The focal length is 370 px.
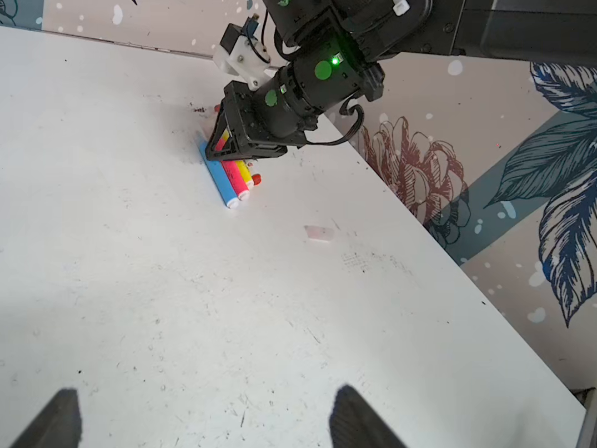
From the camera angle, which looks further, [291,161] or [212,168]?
[291,161]

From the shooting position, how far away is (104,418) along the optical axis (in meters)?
0.235

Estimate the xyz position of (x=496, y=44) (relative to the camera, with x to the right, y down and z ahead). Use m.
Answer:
(0.128, -0.115, 0.286)

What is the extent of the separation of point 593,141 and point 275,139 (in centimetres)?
47.8

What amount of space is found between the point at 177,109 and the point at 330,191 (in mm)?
261

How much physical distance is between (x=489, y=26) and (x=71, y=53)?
0.456 m

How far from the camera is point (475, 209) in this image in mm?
735

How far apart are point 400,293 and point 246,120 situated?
303 millimetres

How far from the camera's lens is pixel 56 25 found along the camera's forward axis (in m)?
0.464

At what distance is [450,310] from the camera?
0.594 m

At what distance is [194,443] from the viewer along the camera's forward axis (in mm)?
266

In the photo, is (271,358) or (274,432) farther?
(271,358)

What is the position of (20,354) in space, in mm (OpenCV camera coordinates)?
(-184, 83, 220)

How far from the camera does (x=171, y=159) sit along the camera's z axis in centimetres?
42.9

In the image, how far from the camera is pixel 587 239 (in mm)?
657

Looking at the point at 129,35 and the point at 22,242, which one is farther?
the point at 129,35

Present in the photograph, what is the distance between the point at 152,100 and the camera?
0.477 m
